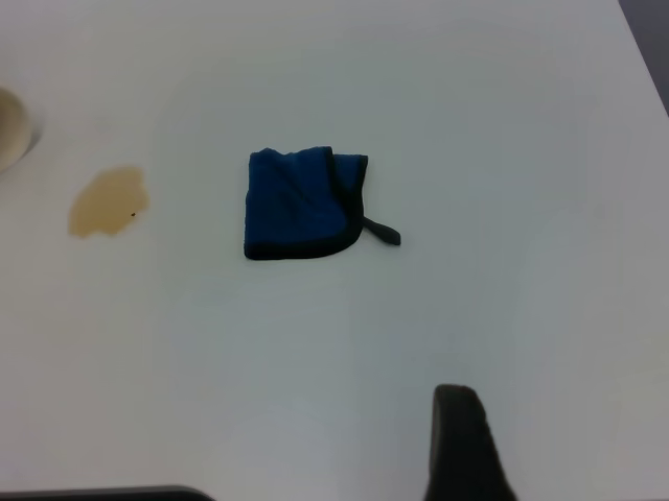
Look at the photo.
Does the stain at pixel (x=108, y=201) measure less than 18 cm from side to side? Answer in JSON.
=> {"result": true}
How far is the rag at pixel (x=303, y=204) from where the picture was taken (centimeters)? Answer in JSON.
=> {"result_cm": 57.8}
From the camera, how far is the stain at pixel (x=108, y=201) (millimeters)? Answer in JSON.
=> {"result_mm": 599}
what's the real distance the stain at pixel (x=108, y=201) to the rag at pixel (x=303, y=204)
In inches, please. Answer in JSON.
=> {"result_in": 7.3}
